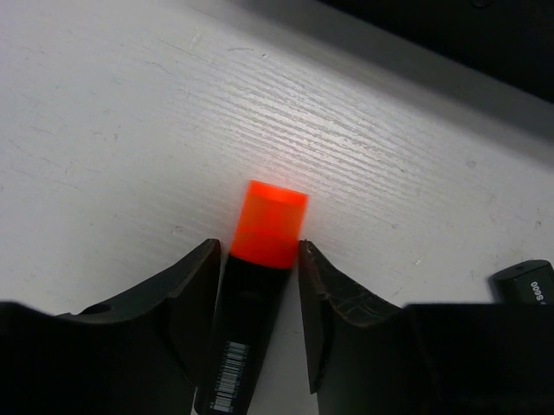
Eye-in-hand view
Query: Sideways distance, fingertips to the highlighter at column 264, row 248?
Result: Right: 0.3cm
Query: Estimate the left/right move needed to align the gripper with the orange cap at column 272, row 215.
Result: Right: 0.6cm
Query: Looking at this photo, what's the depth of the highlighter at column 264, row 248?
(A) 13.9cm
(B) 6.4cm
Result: (A)
